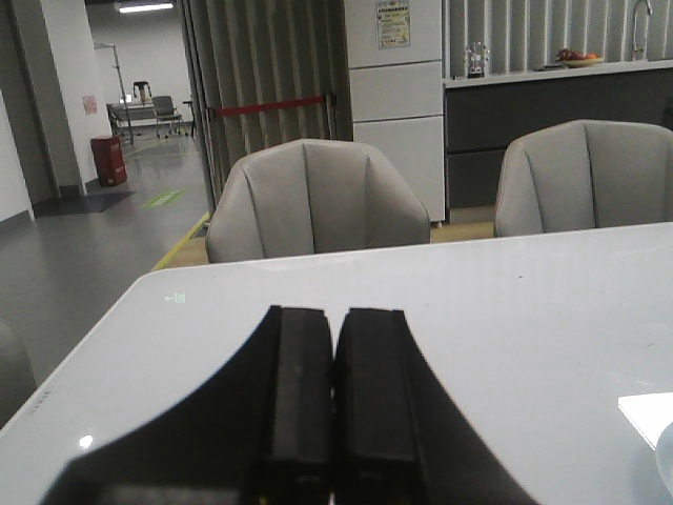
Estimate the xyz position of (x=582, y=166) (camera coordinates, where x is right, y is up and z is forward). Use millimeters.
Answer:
(526, 134, 1117)

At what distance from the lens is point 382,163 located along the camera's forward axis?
1.20 meters

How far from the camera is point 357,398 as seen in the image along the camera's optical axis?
0.08m

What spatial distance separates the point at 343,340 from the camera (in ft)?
0.34

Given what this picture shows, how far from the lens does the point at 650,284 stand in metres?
0.70

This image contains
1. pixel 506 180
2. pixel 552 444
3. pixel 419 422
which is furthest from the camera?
pixel 506 180

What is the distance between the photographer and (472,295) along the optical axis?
716 millimetres

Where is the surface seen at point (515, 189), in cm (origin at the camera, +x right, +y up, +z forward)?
(36.6, 8.1, 106.2)

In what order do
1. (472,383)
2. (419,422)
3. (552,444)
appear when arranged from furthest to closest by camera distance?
(472,383) > (552,444) > (419,422)

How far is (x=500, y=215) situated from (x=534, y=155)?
0.18 meters

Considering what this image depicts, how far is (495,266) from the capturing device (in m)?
0.81

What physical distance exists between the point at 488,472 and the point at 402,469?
0.038ft

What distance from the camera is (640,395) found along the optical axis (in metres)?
0.48

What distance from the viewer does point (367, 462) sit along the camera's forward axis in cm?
7.1

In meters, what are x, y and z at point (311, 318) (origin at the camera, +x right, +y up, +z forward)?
(-0.005, -0.019, 0.109)

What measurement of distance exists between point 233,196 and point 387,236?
0.35m

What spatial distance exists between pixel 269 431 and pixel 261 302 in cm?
69.5

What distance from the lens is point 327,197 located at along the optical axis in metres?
1.21

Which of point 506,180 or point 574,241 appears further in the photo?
point 506,180

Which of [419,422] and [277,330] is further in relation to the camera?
[277,330]

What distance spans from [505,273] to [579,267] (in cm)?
10.8

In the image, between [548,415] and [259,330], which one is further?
[548,415]

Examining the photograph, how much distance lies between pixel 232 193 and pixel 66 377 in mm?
602
